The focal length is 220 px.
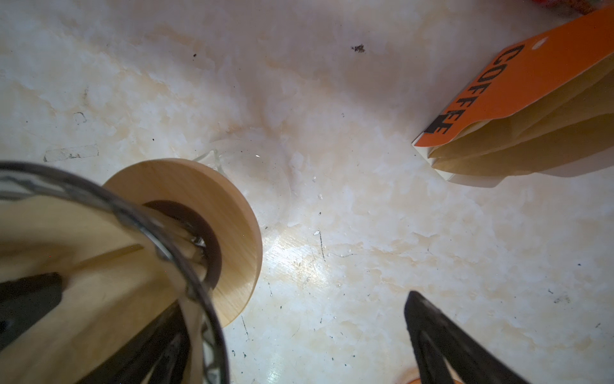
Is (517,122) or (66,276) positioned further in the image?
(517,122)

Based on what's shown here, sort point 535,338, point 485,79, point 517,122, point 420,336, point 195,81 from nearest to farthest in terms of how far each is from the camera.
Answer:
1. point 420,336
2. point 517,122
3. point 485,79
4. point 195,81
5. point 535,338

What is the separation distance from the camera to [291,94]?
0.717 ft

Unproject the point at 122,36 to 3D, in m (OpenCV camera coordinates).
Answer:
(-0.181, -0.139, 0.220)

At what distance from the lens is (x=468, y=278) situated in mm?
238

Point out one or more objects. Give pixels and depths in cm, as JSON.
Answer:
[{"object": "filter pack", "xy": [531, 99], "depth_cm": 12.8}]

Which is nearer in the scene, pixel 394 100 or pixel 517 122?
pixel 517 122

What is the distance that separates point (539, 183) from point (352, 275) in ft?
0.688

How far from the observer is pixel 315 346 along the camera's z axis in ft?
0.866

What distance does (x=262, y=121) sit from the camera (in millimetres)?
225

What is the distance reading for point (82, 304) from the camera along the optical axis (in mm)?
98

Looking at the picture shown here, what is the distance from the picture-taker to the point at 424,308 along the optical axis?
0.267 feet

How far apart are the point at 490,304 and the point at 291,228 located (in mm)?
237

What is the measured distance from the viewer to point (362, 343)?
259 millimetres

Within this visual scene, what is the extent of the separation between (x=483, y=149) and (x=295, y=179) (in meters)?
0.162

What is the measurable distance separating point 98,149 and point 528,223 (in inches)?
18.55

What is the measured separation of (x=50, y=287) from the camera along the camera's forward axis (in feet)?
0.281

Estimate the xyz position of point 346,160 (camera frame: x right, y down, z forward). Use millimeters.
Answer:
(50, -21, 225)
